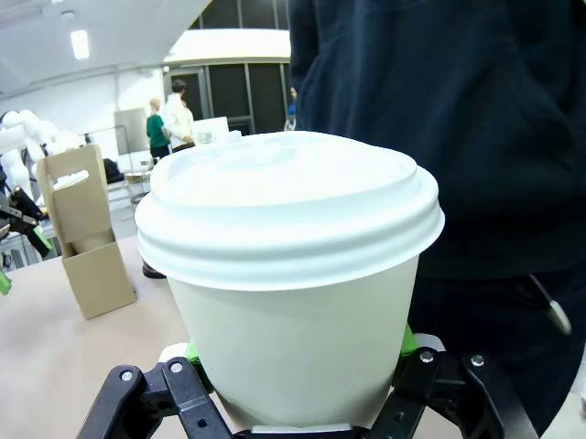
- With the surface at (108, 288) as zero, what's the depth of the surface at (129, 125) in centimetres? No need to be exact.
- about 494cm
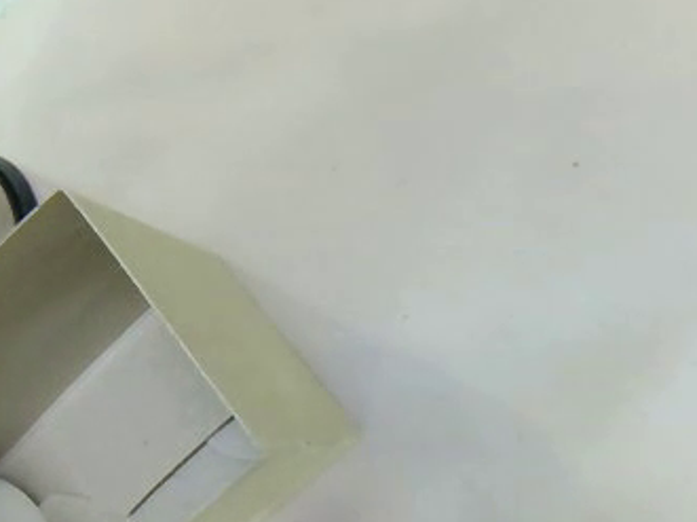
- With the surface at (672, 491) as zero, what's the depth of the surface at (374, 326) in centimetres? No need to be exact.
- about 3cm
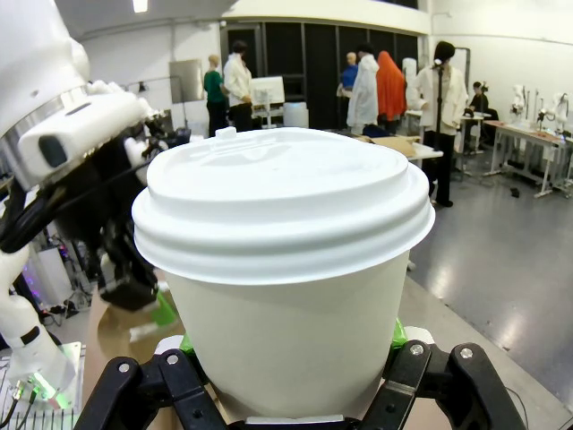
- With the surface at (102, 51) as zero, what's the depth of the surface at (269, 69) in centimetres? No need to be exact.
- about 126cm
